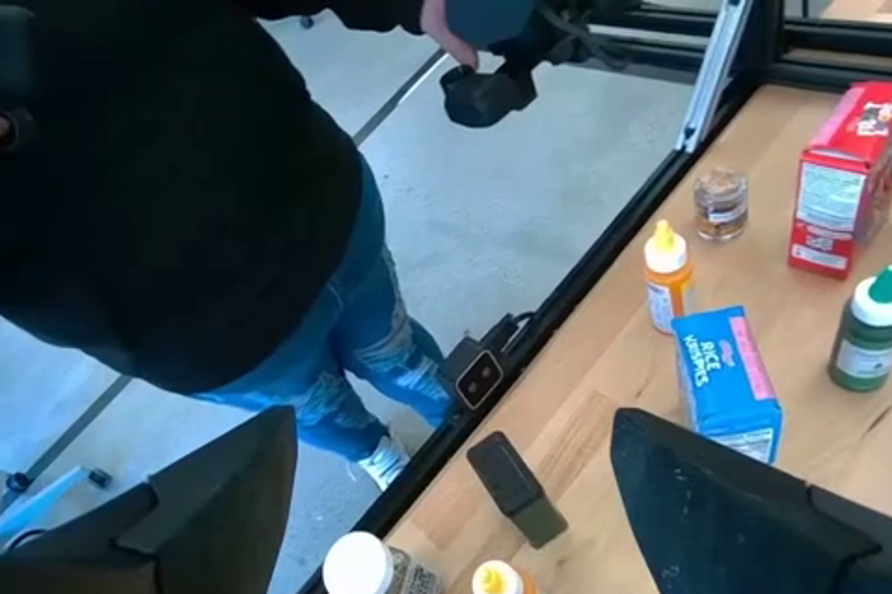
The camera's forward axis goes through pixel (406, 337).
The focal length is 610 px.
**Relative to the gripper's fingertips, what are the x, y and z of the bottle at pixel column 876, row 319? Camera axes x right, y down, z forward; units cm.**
[27.0, -2.6, 24.6]

